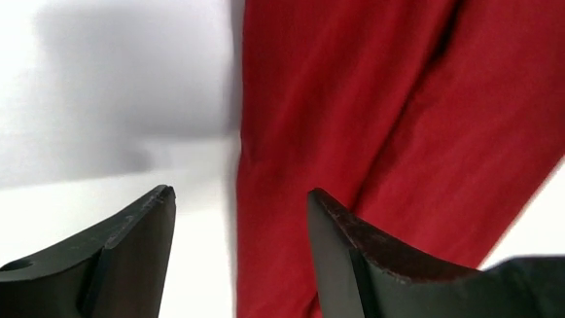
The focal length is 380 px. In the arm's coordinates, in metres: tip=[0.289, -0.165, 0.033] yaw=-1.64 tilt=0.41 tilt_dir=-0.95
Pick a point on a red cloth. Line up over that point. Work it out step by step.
Red cloth: at (404, 49)
Where the gripper would land: (227, 158)
Gap right in the image ~ 0.069 m
Gap up in the image ~ 0.046 m
Image right, in the arm's axes = (cos(yaw), sin(yaw)) = (cos(-1.64), sin(-1.64)) = (-0.069, -0.998)
Image up, in the arm's axes = (-sin(yaw), cos(yaw)) = (0.998, -0.069)
Move = gap right * image right + gap up * image up = 0.069 * (-0.069, -0.998) + 0.046 * (0.998, -0.069) = (0.041, -0.072) m
New position = tip + move = (0.289, -0.165) + (0.041, -0.072) = (0.330, -0.237) m
Distance to move = sqrt(0.041**2 + (-0.072)**2) = 0.083 m
Lined up before the move (within 0.02 m)? 0.083 >= 0.02, so no
